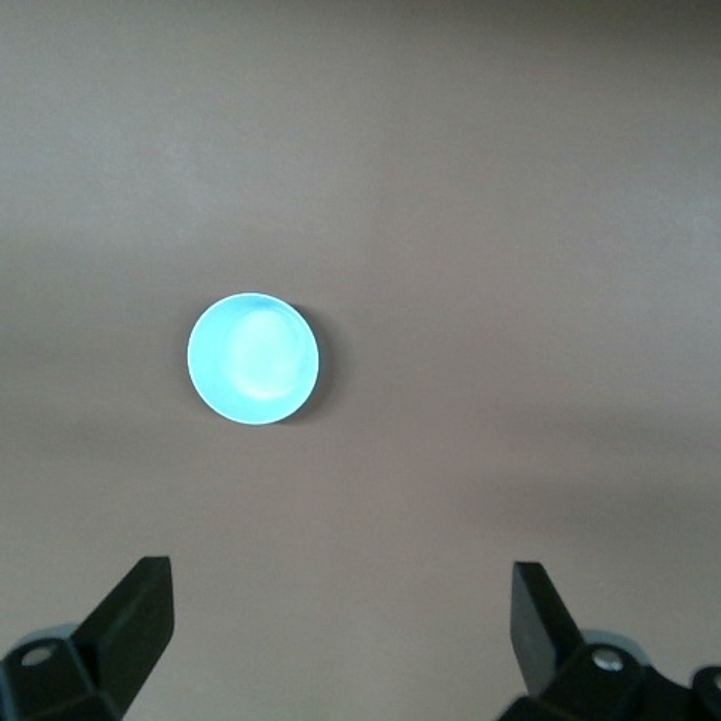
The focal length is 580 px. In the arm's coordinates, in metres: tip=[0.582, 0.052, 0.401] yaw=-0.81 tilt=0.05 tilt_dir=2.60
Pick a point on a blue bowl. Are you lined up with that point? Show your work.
Blue bowl: at (253, 349)
Going straight down, the gripper lands at: (392, 370)
Error right in the picture ~ -0.133 m
Error up in the picture ~ 0.023 m
Picture right, in the arm's axes = (cos(yaw), sin(yaw)) = (cos(-0.81), sin(-0.81)) = (0.689, -0.724)
Picture up, in the arm's axes = (-sin(yaw), cos(yaw)) = (0.724, 0.689)
Move = error right * picture right + error up * picture up = -0.133 * (0.689, -0.724) + 0.023 * (0.724, 0.689) = (-0.075, 0.112) m
New position = tip + move = (0.582, 0.052) + (-0.075, 0.112) = (0.507, 0.164) m
Length of the move = sqrt((-0.075)**2 + 0.112**2) = 0.135 m
Lined up (within 0.02 m)? 0.135 >= 0.02, so no
